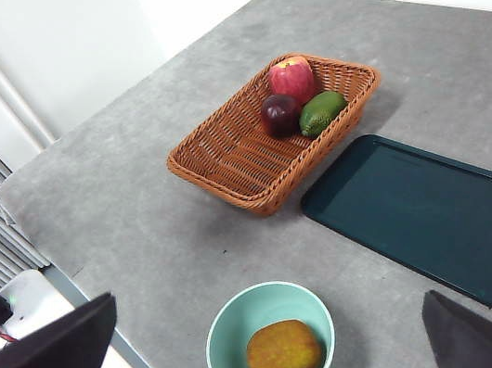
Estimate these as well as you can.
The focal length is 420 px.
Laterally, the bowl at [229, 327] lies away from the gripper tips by 3.9 centimetres left.
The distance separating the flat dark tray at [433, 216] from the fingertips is 40.7 centimetres.
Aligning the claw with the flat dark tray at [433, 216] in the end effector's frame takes 18.9 centimetres right and 11.6 centimetres down.
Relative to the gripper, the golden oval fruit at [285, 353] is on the right.
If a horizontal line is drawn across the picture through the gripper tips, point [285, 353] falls below it.
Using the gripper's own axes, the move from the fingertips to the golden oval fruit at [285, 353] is 1.4 centimetres right, 19.4 centimetres down and 20.4 centimetres forward.
